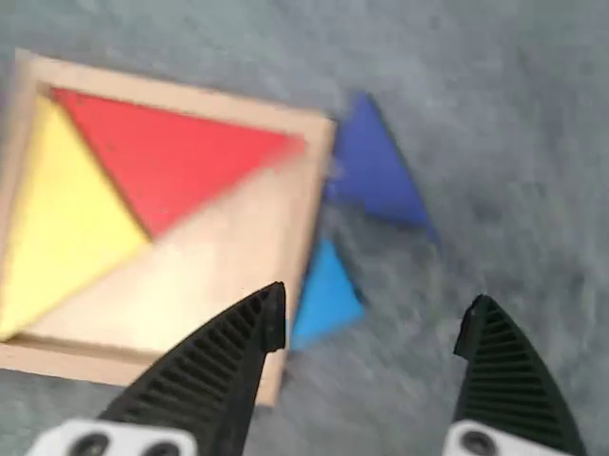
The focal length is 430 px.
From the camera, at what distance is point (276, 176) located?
17.8 centimetres

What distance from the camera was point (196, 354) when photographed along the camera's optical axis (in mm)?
96

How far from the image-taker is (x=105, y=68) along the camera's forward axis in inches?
6.97

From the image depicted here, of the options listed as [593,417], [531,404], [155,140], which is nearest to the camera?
[531,404]

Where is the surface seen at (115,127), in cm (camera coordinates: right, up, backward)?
(-7.4, 3.8, -17.3)

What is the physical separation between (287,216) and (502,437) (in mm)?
120

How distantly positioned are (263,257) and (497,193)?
104mm

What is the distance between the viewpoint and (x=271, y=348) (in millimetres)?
116

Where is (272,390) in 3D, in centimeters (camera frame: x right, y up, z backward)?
(-1.2, -7.0, -17.9)

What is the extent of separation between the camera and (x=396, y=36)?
181 mm

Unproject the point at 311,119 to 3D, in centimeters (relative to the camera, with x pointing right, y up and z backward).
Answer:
(0.5, 4.2, -17.6)

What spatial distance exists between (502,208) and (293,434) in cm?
13.3

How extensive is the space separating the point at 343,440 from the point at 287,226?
97 millimetres

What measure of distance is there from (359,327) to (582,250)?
0.340ft

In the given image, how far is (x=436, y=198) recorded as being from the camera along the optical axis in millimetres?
186

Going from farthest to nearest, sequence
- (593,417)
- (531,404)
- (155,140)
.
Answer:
(593,417)
(155,140)
(531,404)

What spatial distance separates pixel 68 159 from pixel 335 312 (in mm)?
124

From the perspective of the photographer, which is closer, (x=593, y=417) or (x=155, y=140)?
(x=155, y=140)

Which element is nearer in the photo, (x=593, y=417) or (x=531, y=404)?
(x=531, y=404)

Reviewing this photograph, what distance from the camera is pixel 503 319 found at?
4.22 inches

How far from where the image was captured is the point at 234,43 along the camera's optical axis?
0.583 ft

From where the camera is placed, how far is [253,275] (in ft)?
0.59

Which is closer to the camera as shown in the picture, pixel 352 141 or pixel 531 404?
pixel 531 404
